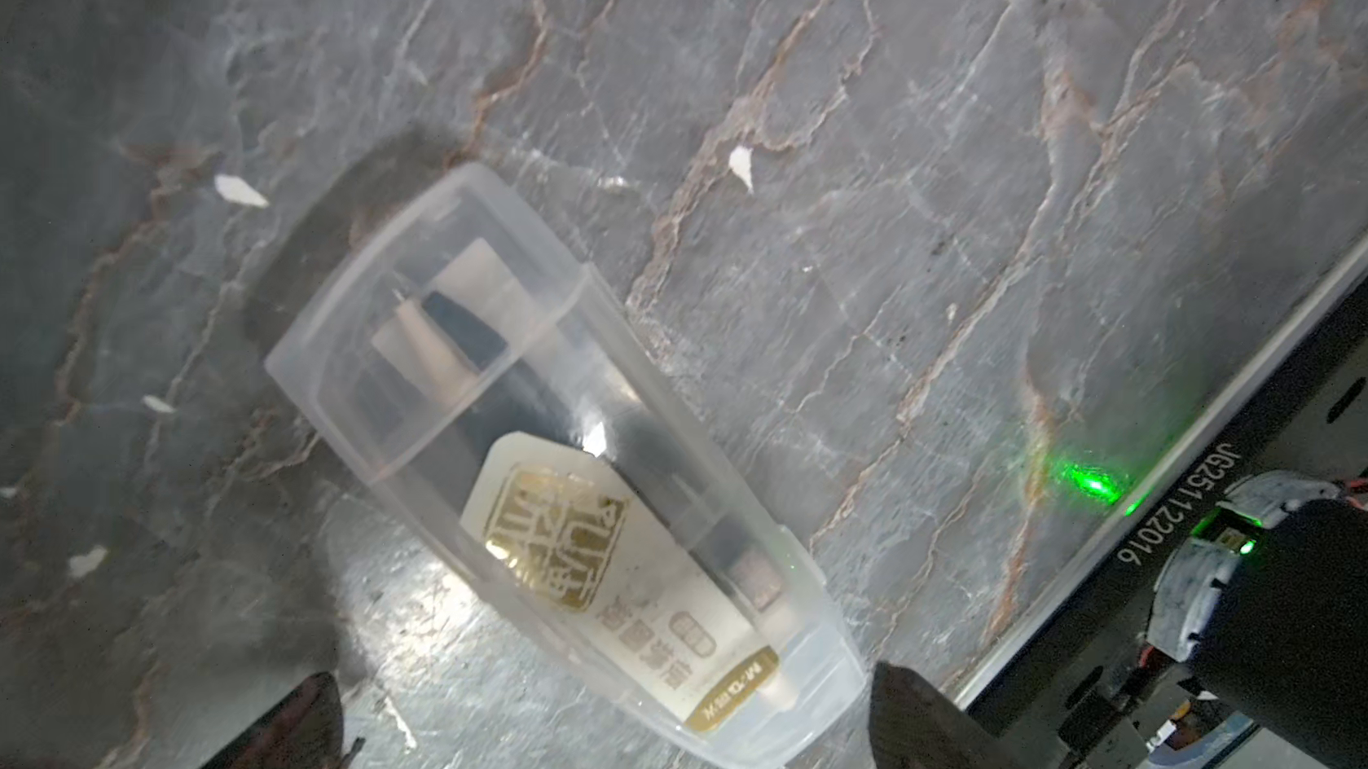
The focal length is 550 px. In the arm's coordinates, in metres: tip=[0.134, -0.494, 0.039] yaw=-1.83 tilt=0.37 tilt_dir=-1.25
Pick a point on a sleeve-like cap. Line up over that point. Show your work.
Sleeve-like cap: pixel (423, 313)
Where the gripper would land: (593, 665)
Error right in the picture ≈ -0.025 m
Error up in the picture ≈ 0.065 m
Picture right, in the arm's axes = (cos(yaw), sin(yaw)) = (cos(-1.83), sin(-1.83)) = (-0.256, -0.967)
Picture up, in the arm's axes = (-sin(yaw), cos(yaw)) = (0.967, -0.256)
Move = error right × picture right + error up × picture up = -0.025 × (-0.256, -0.967) + 0.065 × (0.967, -0.256) = (0.069, 0.008) m
Target = tip + move = (0.134, -0.494) + (0.069, 0.008) = (0.203, -0.486) m
Distance to move = √(0.069² + 0.008²) = 0.069 m
Lined up already (within 0.02 m)? 0.069 ≥ 0.02, so no
